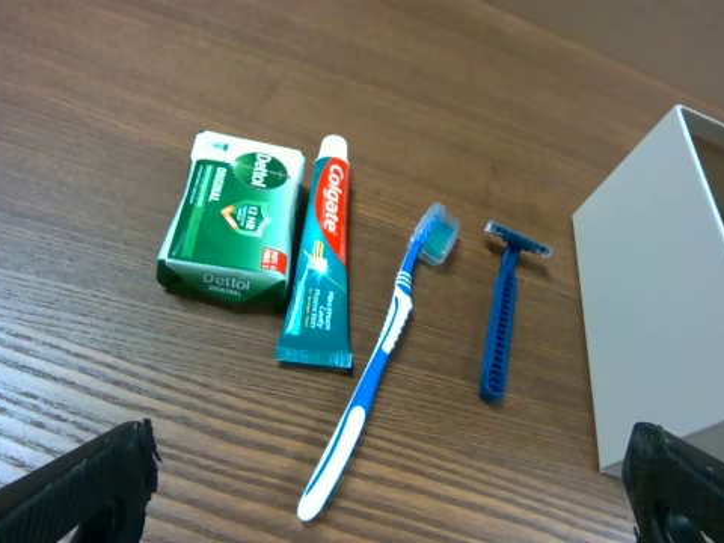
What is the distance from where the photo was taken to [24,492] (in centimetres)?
6.8

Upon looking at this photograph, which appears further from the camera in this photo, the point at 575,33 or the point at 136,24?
the point at 575,33

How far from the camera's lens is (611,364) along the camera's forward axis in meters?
0.250

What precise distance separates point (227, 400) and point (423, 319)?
0.349 feet

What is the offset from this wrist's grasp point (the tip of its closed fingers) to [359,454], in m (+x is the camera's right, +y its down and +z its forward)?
(-0.006, 0.044, 0.114)

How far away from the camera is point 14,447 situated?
0.179m

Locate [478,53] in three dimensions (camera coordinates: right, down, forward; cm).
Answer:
(11.1, -20.5, 45.4)

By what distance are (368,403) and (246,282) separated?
7.5 cm

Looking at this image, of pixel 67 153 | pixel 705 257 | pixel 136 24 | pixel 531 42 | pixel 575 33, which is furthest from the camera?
pixel 575 33

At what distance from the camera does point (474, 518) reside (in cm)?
20.6

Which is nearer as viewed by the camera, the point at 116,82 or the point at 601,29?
the point at 116,82

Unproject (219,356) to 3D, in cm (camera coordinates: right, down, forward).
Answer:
(-6.2, 3.7, 21.8)

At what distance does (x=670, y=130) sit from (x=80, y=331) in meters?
0.308

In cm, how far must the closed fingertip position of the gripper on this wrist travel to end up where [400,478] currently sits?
12.6

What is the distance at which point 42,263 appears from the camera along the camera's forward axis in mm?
221

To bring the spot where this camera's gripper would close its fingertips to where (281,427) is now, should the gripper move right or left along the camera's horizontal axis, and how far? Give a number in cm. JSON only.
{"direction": "left", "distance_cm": 3.9}

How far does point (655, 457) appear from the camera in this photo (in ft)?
0.267

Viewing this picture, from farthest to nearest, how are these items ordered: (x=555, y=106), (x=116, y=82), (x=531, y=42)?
(x=531, y=42) → (x=555, y=106) → (x=116, y=82)

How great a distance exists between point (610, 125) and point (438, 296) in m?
0.303

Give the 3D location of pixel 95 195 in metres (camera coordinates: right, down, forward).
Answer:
(-0.130, -0.037, 0.249)

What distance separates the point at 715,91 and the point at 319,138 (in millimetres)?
527

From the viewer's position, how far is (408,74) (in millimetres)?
396

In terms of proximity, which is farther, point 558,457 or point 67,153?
point 67,153

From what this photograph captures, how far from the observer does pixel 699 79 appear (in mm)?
550

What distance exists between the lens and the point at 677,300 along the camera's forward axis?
0.215 m

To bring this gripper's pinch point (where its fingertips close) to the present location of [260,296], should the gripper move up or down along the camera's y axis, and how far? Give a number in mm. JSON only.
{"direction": "up", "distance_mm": 22}

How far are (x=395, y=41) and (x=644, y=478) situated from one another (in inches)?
16.27
